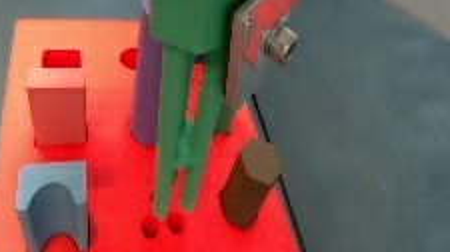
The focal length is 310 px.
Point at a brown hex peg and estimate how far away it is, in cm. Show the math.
Position in the image: (257, 167)
Edges: (230, 172), (266, 193)
Size in pixels = √((266 - 230)² + (193 - 172)²) = 42 px
Real size ≈ 3.0 cm
Distance from the camera = focal length · real size / size in pixels = 310 · 3.0 / 42 = 22.1 cm
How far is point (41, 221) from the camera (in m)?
0.198
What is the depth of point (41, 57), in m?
0.302
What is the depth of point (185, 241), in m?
0.238
